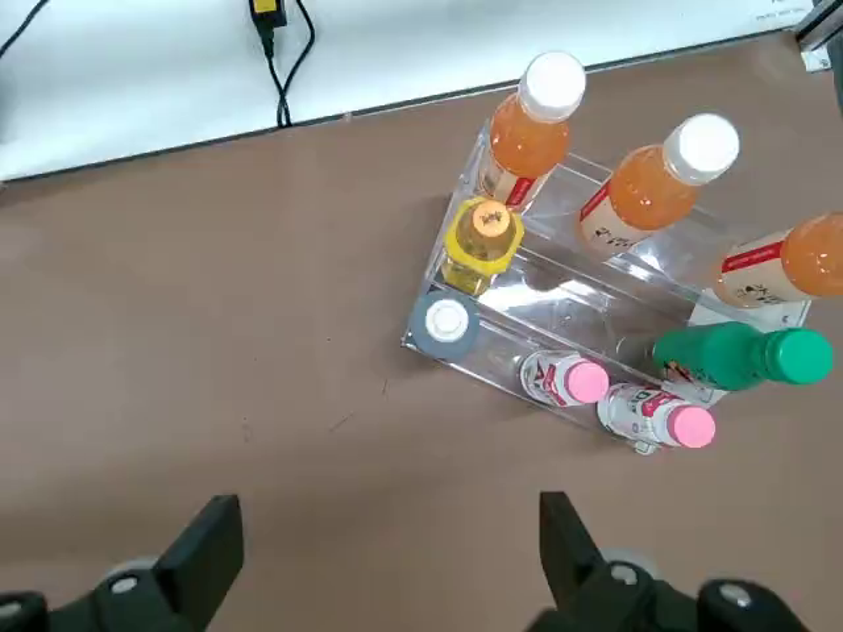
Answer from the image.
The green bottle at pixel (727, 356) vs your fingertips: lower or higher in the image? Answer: The green bottle at pixel (727, 356) is higher in the image.
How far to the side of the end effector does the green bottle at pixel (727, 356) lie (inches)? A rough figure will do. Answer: My estimate is 11 inches right.
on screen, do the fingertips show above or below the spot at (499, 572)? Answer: The fingertips appear above the spot at (499, 572) in the picture.
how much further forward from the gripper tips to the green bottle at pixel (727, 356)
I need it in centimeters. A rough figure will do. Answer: Around 30 centimeters to go.
